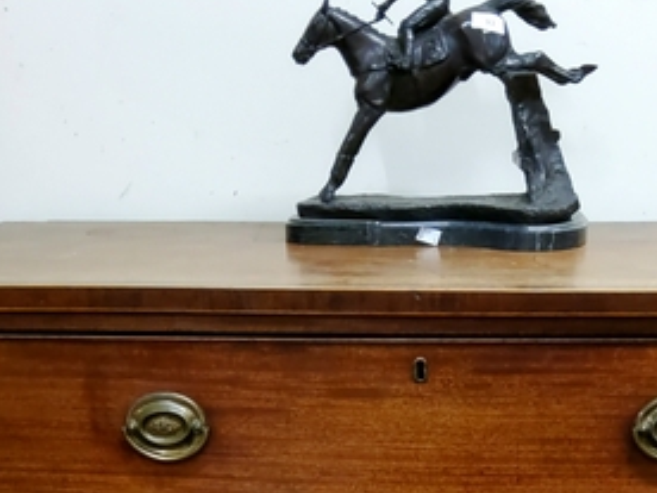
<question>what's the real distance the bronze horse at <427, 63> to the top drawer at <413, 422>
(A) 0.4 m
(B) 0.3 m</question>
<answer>(A) 0.4 m</answer>
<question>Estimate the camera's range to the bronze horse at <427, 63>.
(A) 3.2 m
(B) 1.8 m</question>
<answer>(B) 1.8 m</answer>
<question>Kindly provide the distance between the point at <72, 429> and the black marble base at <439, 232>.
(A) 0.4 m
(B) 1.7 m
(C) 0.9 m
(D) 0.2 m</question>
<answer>(A) 0.4 m</answer>
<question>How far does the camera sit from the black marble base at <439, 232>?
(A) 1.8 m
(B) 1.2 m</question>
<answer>(A) 1.8 m</answer>
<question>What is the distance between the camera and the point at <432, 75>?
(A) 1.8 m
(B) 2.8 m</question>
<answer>(A) 1.8 m</answer>
